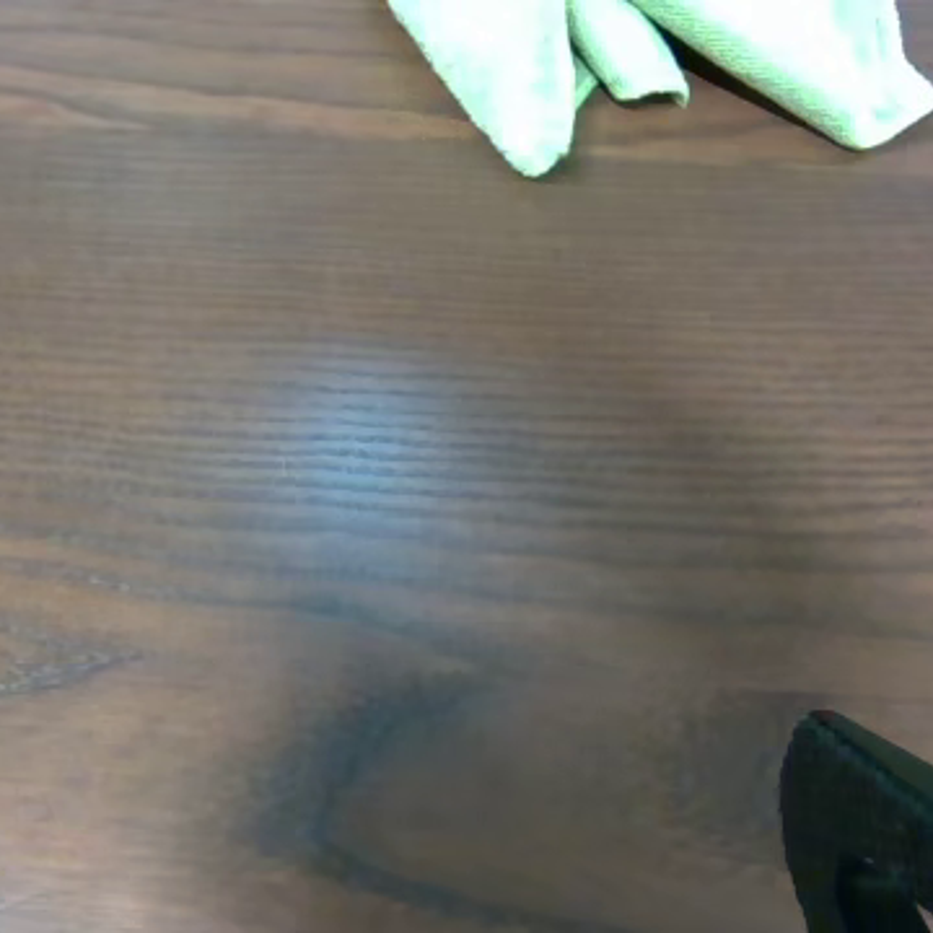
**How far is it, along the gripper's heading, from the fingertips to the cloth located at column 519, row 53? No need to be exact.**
Approximately 24 centimetres

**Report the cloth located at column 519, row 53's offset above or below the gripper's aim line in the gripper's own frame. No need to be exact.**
Up by 8 centimetres

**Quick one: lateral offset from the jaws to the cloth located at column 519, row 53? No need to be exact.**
Right by 5 centimetres

